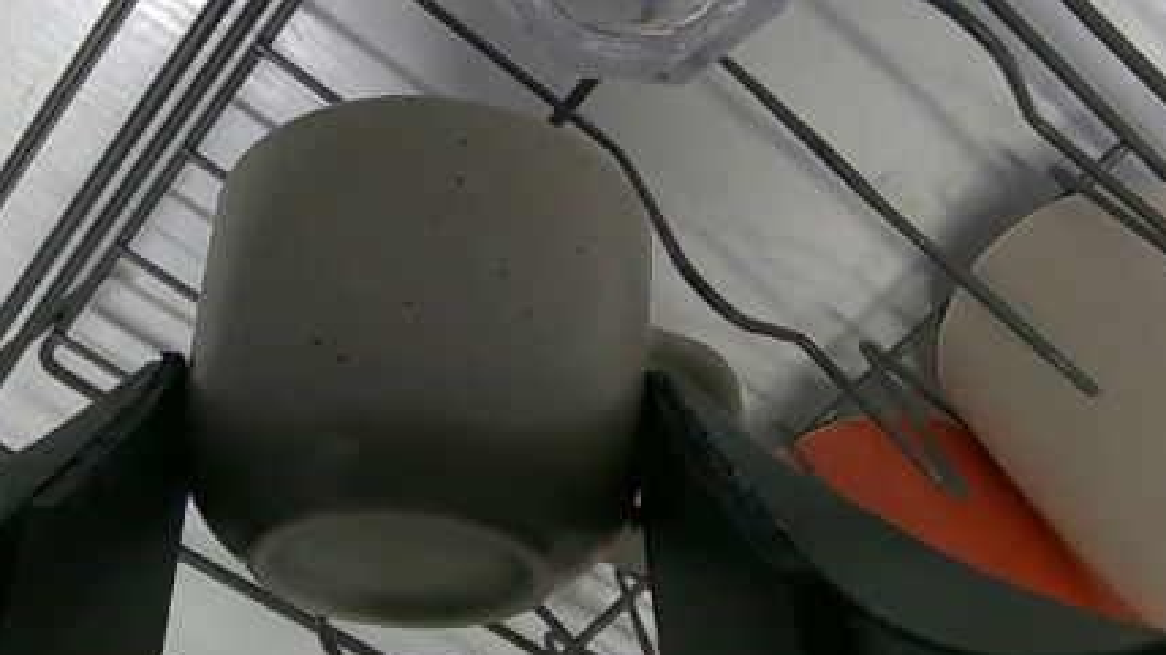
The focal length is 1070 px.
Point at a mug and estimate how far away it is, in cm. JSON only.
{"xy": [417, 406], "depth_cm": 11.8}
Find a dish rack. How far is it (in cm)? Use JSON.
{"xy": [107, 245], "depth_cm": 27.5}
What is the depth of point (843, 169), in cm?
26.8
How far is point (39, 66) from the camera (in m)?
0.254
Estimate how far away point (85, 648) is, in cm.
10.2
